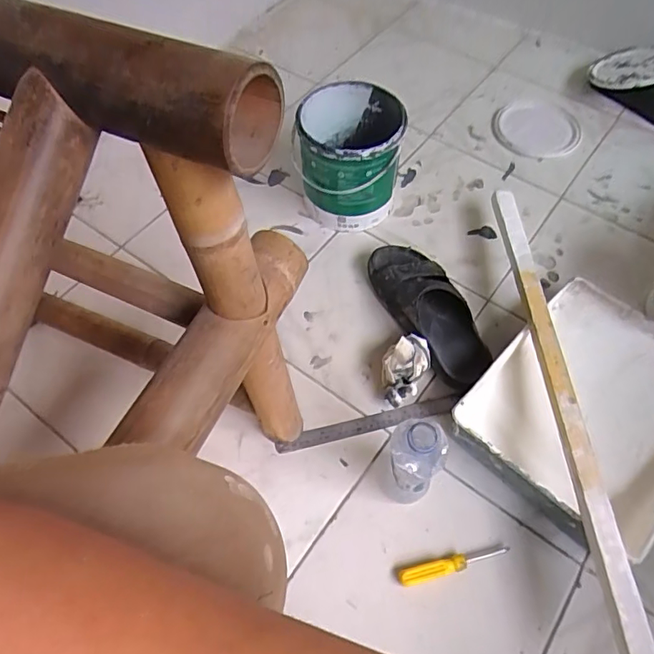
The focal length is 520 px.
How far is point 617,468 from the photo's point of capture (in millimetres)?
728

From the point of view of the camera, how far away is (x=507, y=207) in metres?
0.868

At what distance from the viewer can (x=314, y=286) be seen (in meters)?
0.906

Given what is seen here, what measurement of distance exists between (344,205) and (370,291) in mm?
159

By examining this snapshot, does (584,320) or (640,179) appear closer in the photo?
(584,320)

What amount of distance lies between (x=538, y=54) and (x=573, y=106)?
0.218 m

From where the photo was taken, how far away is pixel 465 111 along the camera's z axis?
1.108 m

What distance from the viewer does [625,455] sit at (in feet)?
2.411

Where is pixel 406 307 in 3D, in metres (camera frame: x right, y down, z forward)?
(0.124, -0.031, 0.810)

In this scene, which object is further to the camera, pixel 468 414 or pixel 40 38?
pixel 468 414

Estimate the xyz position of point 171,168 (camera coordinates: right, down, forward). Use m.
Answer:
(-0.103, -0.105, 0.342)

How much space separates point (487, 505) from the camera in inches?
28.50

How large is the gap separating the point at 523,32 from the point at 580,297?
2.358ft

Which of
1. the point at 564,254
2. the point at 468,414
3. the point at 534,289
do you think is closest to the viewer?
the point at 468,414

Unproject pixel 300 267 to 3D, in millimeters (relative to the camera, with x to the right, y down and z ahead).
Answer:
(-28, -63, 543)

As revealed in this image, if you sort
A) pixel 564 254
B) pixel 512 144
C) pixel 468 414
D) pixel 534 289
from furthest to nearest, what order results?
1. pixel 512 144
2. pixel 564 254
3. pixel 534 289
4. pixel 468 414

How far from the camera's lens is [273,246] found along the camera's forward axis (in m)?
0.518

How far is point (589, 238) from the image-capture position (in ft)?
3.058

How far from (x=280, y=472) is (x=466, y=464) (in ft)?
0.885

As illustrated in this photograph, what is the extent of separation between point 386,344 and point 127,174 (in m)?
0.569

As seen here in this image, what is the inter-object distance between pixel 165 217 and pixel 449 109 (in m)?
0.646

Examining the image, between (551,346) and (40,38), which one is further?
(551,346)

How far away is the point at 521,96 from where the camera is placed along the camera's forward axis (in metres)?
1.082
